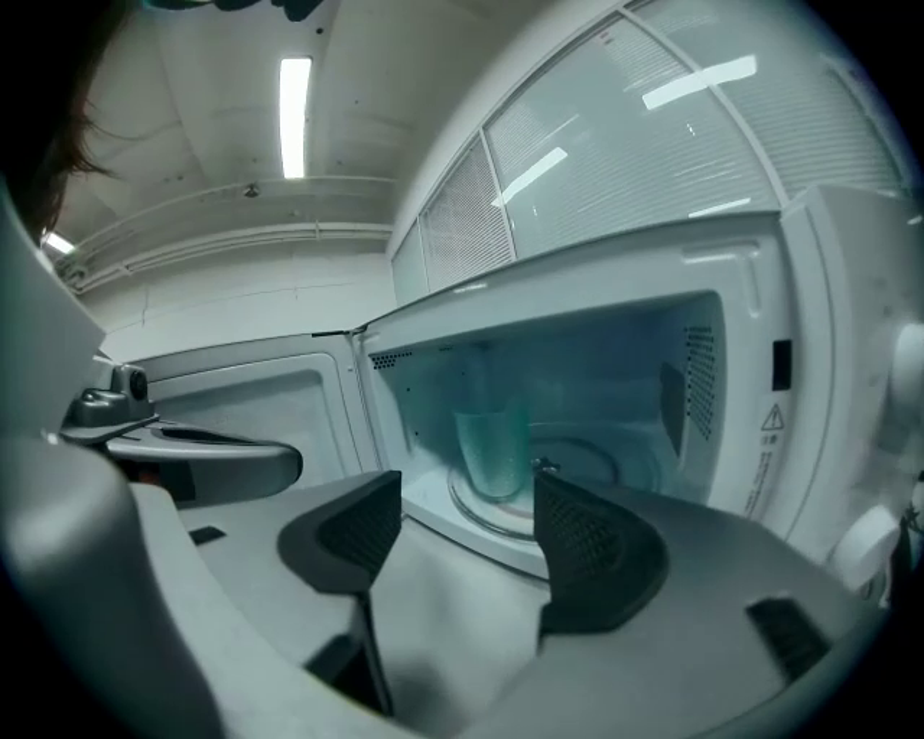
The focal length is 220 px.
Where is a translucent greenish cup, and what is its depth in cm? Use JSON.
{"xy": [494, 452], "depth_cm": 19.5}
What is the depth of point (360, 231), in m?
2.42
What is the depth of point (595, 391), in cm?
32.4
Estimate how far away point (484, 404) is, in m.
0.43
